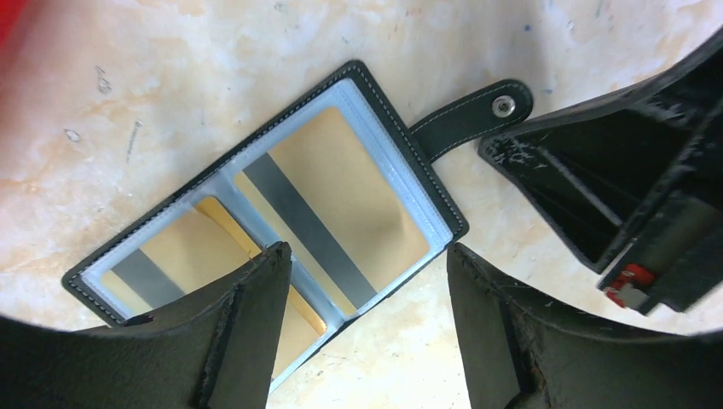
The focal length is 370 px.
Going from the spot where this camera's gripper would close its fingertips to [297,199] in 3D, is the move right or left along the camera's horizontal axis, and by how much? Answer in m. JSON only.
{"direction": "left", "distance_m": 0.031}

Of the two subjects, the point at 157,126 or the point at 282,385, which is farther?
the point at 282,385

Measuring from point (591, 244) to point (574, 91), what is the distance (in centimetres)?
9.9

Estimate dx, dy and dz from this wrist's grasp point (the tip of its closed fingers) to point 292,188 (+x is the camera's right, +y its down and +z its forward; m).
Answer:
(-0.033, -0.026, 0.012)

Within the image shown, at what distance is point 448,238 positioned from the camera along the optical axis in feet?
0.617

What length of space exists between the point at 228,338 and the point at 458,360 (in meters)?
0.168

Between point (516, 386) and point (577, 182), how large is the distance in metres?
0.093

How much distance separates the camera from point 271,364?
4.69 inches

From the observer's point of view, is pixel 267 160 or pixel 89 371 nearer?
pixel 89 371

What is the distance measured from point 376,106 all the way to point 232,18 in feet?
0.235

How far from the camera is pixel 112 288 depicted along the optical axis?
145 millimetres

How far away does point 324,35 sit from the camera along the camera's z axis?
16.5 centimetres

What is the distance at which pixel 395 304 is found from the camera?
0.652 feet

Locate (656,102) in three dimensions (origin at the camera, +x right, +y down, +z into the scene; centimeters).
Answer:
(8.4, -3.0, 10.6)

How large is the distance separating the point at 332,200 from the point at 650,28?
0.664 feet

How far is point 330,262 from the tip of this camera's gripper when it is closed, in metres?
0.030

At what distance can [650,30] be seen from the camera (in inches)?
8.03

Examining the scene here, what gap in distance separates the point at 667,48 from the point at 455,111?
0.143m

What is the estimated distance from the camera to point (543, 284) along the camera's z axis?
0.718ft

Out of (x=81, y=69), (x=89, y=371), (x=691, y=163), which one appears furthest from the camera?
(x=81, y=69)

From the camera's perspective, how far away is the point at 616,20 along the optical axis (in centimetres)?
19.8

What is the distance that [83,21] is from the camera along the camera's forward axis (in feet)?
0.472

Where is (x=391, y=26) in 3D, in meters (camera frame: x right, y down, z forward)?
(0.011, -0.083, 0.171)

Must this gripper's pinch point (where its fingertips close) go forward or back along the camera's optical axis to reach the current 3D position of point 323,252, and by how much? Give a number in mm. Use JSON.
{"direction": "forward", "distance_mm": 22}

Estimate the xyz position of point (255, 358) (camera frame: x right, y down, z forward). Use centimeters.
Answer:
(-3.1, 4.3, 10.3)

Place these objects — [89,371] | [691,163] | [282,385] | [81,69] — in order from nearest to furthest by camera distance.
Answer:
[89,371], [691,163], [81,69], [282,385]
